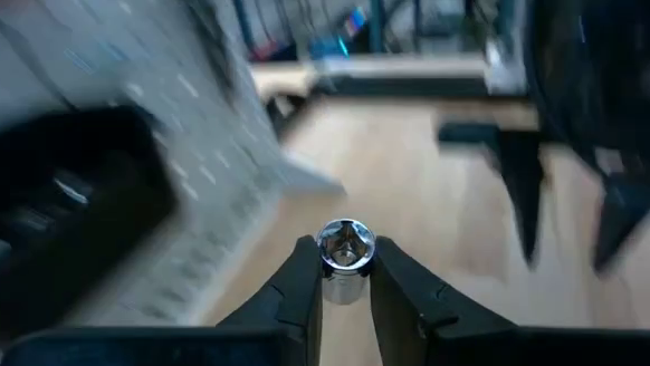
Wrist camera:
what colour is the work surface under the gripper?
Light tan

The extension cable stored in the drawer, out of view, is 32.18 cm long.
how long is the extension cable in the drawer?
The extension cable is 32.18 cm long.

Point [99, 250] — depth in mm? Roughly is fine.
That's 233 mm.

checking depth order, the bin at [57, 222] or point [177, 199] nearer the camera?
The bin at [57, 222] is closer.

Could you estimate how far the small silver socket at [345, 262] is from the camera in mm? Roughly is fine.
About 101 mm.

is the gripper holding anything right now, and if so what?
Yes, it's holding a small shiny metal socket between its fingers.

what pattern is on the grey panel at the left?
It has rows of short slot-like marks.

